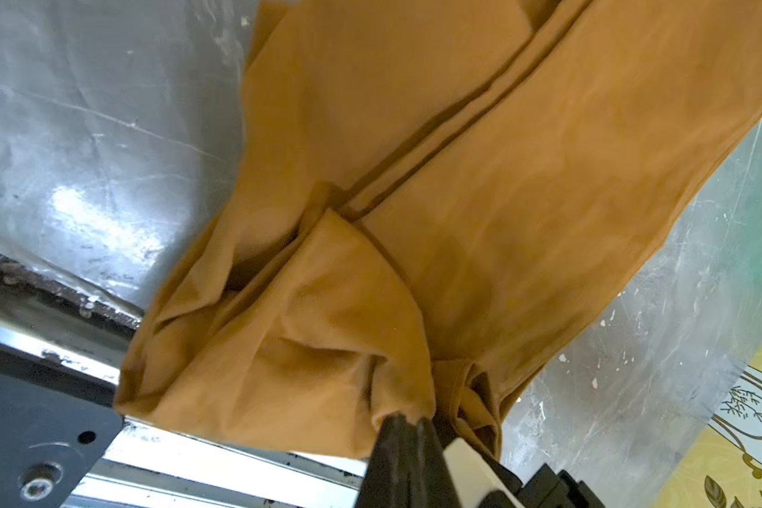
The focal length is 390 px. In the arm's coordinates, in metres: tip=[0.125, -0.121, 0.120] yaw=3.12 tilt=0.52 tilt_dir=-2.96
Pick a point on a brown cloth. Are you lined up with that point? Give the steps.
Brown cloth: pixel (499, 106)
Going straight down, the gripper lands at: (299, 276)
Gap right in the image ~ 0.108 m
Gap up in the image ~ 0.061 m
Image right, in the arm's axes = (cos(yaw), sin(yaw)) = (cos(3.12), sin(3.12)) = (-1.000, 0.022)
Image up, in the arm's axes = (-sin(yaw), cos(yaw)) = (-0.022, -1.000)
Move = gap right * image right + gap up * image up = 0.108 * (-1.000, 0.022) + 0.061 * (-0.022, -1.000) = (-0.109, -0.059) m
Target = tip + move = (0.125, -0.121) + (-0.109, -0.059) = (0.016, -0.180) m
Length of the move = sqrt((-0.109)**2 + (-0.059)**2) = 0.124 m
Lined up (within 0.02 m)? 0.124 >= 0.02, so no
